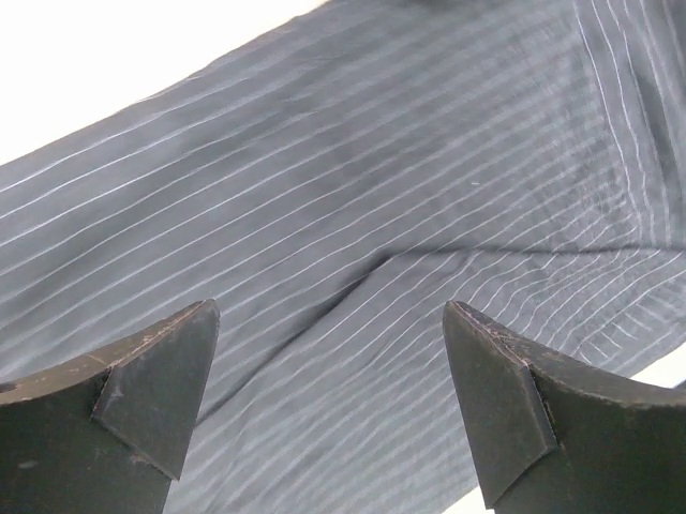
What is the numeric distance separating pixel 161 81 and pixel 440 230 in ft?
0.576

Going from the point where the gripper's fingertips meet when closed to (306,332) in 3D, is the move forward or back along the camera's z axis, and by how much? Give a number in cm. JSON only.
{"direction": "forward", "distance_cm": 10.5}

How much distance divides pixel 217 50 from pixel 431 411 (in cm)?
25.8

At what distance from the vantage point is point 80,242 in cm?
21.5

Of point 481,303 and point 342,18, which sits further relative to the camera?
point 481,303

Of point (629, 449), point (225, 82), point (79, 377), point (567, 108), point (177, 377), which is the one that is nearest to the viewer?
point (629, 449)

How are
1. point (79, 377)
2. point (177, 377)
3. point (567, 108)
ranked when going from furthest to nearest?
point (567, 108), point (177, 377), point (79, 377)

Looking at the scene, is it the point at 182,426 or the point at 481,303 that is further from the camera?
the point at 481,303

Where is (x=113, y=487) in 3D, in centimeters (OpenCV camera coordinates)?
(-4.7, 4.6, 8.4)

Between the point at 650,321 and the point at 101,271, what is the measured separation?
1.288 ft

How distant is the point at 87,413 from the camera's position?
76 millimetres

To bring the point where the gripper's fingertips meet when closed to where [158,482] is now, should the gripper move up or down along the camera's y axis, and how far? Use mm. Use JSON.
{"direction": "down", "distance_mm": 38}

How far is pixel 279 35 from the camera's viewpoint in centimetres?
21.7

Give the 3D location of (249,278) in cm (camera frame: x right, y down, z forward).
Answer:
(-5.4, 0.9, 23.4)

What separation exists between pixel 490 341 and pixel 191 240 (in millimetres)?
176

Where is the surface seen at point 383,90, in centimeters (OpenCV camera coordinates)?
(2.1, -9.7, 23.6)

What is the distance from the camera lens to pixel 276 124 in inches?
8.93

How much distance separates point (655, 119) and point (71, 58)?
0.358 metres

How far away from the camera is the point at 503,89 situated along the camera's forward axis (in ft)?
0.839

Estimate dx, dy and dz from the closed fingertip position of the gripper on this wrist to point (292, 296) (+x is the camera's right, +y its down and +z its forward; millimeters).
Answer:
(-26, 3, 96)

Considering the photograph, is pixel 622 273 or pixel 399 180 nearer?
pixel 399 180

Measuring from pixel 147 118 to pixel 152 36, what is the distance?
0.039 metres

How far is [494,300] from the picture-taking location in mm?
286

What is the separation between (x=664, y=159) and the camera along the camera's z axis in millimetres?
299

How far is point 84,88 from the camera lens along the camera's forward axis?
200 mm

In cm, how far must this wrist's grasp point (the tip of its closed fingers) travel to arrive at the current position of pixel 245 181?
11.2

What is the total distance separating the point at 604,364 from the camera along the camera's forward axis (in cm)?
32.9
